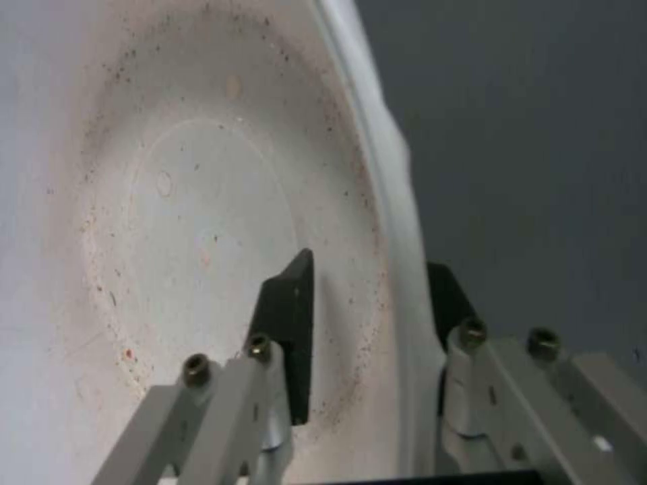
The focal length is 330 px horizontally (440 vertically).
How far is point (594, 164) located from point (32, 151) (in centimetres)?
27.0

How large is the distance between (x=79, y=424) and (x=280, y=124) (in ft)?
0.518

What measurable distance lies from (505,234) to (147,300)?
0.190m

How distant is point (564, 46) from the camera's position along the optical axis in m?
0.143

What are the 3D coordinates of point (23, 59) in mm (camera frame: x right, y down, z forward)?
(-139, -64, 152)

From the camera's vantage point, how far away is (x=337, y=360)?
160 millimetres

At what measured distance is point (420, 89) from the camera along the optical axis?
0.164 m

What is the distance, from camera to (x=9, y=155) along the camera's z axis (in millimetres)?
160

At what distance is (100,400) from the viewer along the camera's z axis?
0.579 ft

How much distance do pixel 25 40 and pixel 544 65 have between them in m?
0.237

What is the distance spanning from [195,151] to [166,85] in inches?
1.10

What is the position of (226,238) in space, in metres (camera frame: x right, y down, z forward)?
(-0.048, -0.002, 0.164)

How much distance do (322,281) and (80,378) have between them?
0.454ft

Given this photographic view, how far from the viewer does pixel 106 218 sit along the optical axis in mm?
179

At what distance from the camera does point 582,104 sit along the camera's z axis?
14.5cm

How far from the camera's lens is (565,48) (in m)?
0.143

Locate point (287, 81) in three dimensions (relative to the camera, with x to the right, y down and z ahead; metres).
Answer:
(-0.016, -0.054, 0.145)

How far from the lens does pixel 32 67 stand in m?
0.153
